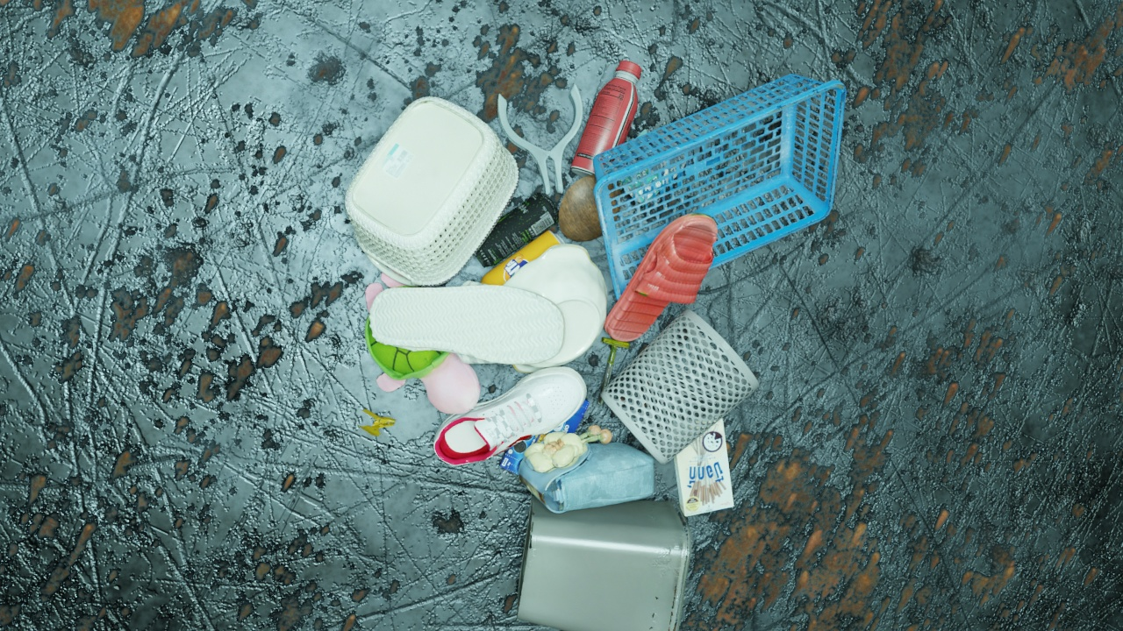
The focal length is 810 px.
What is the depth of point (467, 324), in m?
1.066
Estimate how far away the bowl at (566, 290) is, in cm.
115.5
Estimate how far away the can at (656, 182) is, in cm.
120.5
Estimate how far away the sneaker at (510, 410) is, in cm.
114.9
